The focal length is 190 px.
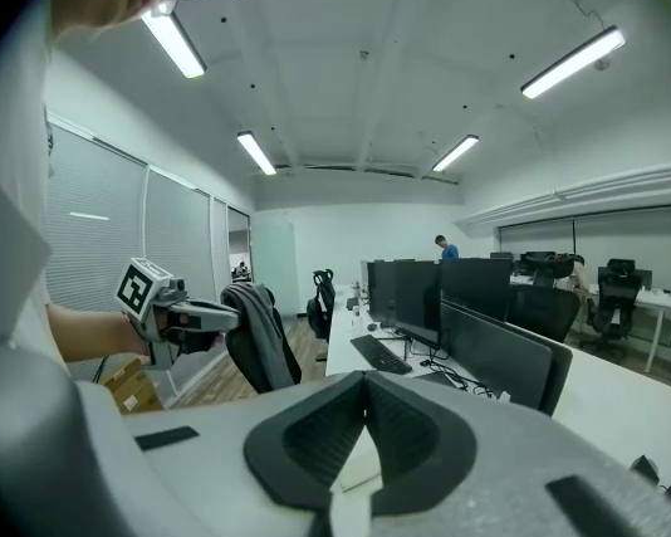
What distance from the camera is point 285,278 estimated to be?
4203 mm

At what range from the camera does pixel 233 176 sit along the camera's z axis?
10.744 ft

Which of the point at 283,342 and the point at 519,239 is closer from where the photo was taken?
the point at 283,342

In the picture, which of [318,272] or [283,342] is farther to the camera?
[318,272]

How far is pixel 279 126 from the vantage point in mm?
2745

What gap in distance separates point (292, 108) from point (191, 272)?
2.86 m

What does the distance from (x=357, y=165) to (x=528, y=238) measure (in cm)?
399.2

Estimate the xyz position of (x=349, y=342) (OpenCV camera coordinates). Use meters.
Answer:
(0.081, 0.452, 1.102)

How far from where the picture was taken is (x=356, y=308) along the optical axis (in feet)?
3.80

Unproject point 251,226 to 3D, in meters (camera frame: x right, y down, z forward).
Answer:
(-1.920, -0.950, 4.226)

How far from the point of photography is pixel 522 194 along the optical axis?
2451 mm

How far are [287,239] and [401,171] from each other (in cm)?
330.9

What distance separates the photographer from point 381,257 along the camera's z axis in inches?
171.07

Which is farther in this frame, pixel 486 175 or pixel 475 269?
pixel 486 175

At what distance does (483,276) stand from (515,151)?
3.91 metres

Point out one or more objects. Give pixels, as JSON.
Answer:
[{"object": "case", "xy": [357, 462]}]

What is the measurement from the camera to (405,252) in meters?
4.35

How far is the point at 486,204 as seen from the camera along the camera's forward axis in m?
3.48
